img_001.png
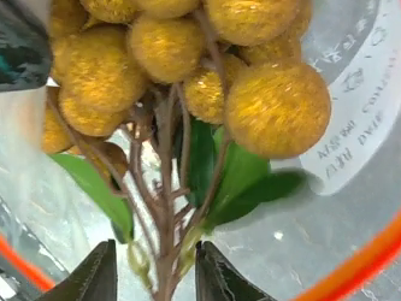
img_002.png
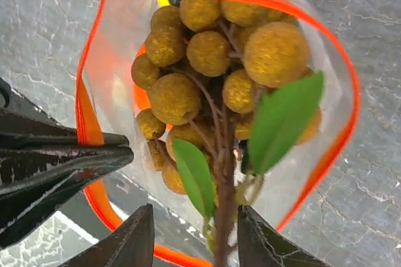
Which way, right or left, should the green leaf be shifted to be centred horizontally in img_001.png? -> Right.
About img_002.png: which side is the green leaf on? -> Right.
